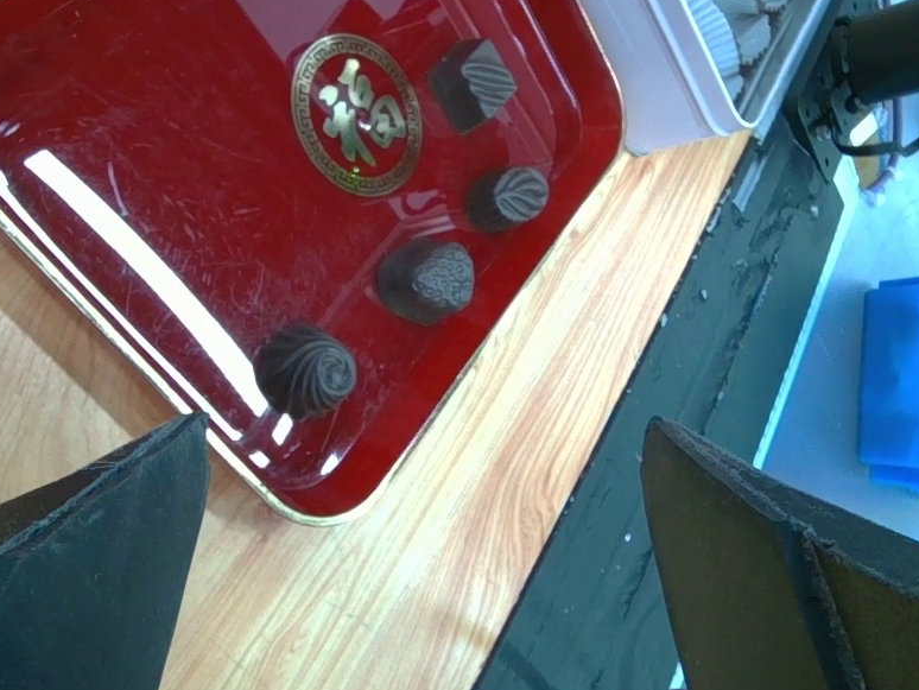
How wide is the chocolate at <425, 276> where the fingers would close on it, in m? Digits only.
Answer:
0.034
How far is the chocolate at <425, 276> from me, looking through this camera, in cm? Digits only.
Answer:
26.1
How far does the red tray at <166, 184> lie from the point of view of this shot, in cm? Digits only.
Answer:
21.7
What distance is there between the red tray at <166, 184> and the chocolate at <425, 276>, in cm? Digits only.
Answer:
8.8
